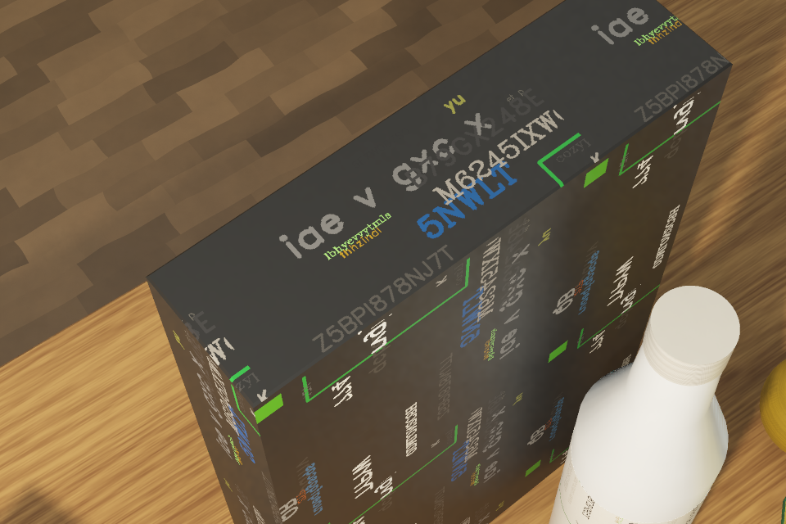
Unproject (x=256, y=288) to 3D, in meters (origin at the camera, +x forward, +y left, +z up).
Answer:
(0.385, 0.040, -0.008)

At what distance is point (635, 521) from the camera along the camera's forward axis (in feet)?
1.749

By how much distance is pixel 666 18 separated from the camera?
0.433 m

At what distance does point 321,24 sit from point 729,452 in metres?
1.028

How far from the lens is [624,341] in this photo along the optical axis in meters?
0.577

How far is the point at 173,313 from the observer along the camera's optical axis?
0.384m

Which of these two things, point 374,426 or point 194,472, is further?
point 194,472

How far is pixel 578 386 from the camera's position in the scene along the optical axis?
58.1 centimetres

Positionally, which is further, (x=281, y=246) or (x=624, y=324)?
(x=624, y=324)

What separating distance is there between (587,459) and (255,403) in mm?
196

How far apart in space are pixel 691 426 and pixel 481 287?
11.9 centimetres

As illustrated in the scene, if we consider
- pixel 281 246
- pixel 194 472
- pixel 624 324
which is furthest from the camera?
pixel 194 472

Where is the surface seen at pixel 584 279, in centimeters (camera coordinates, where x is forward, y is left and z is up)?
(48.0, -6.9, -0.6)

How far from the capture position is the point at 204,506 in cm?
66.0

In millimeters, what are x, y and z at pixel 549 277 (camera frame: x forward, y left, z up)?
(453, -54, -5)

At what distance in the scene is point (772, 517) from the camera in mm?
653

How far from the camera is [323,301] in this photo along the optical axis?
383 mm

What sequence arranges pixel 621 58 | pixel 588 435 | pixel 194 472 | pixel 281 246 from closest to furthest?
pixel 281 246, pixel 621 58, pixel 588 435, pixel 194 472

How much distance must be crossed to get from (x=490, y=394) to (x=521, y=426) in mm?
67

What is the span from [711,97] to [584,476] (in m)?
0.174

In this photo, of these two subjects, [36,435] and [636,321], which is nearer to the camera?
[636,321]

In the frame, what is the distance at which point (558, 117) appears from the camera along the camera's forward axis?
41.4 centimetres

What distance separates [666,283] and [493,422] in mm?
222
